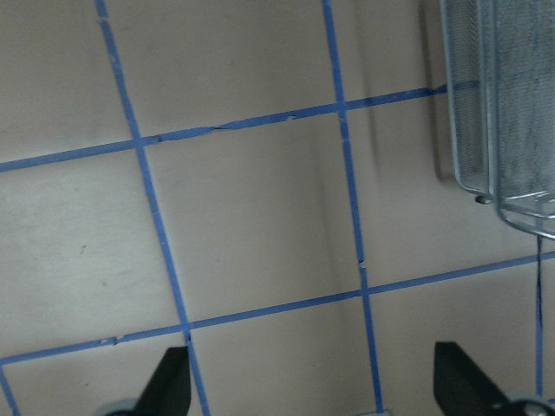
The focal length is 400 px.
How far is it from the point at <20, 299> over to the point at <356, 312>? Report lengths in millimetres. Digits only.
426
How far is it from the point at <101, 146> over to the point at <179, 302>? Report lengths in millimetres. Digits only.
213
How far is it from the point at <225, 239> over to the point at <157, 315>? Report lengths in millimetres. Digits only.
134
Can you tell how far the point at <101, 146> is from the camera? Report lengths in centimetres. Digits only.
45.8
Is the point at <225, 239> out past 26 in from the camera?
No
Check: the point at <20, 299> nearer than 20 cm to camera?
No
